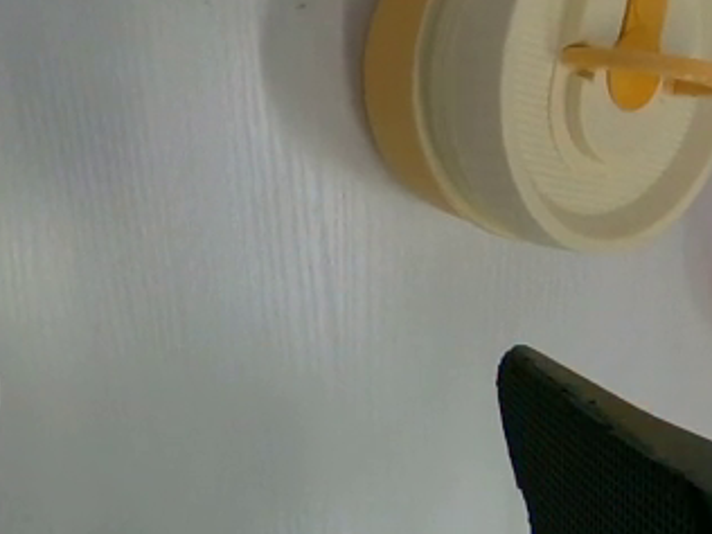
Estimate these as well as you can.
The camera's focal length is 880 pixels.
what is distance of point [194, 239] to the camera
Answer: About 0.298 meters
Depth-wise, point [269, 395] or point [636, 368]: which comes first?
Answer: Point [269, 395]
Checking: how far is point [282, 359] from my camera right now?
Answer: About 0.329 meters
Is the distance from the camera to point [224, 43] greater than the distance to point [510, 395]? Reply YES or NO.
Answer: YES
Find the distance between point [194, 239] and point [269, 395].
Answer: About 0.069 meters
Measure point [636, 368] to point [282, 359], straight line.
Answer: About 0.182 meters
